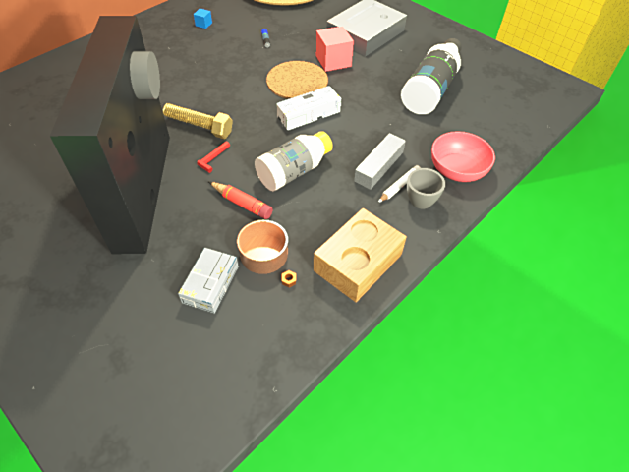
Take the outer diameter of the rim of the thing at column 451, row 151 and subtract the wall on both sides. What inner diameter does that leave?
0.082 meters
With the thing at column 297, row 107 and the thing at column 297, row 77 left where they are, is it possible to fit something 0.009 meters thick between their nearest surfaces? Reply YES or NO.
YES
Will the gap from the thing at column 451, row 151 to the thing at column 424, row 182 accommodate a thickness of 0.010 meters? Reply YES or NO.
YES
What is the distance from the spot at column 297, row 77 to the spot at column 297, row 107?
0.109 meters
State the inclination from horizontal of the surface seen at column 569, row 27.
90 degrees
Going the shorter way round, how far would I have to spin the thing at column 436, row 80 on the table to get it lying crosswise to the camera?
62 degrees
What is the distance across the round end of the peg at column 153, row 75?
0.053 meters
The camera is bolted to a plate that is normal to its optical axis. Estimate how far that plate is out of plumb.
53 degrees
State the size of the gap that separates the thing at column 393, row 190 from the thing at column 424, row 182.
0.013 meters
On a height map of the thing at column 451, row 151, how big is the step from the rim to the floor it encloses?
0.027 meters
